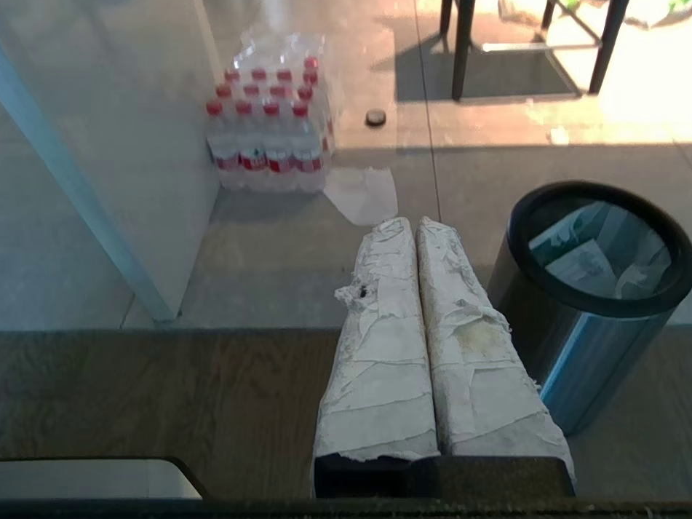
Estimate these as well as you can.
Q: From this vantage point, how far off is the spot at 444,193 (cm)?
A: 110.3 centimetres.
Q: Work out how far the bin seen at 596,302 is from the camera's viewpoint. Measure in cm.
A: 49.0 centimetres.
Q: Can you tell me whether the spot at 117,247 or the spot at 468,121 is closer to the camera?
A: The spot at 117,247.
Q: camera to the spot at 555,140 distance pls
Measure in cm.
A: 121.2 centimetres.
Q: Please tell me the depth of the spot at 76,351 as seen from the camera. Measure in cm.
A: 89.8 centimetres.
Q: Camera distance of the spot at 677,87 (cm)?
A: 134.9 centimetres.
Q: Judging from the image, how far is the spot at 117,247 from the bin seen at 596,302 (cm)?
A: 68.9 centimetres.
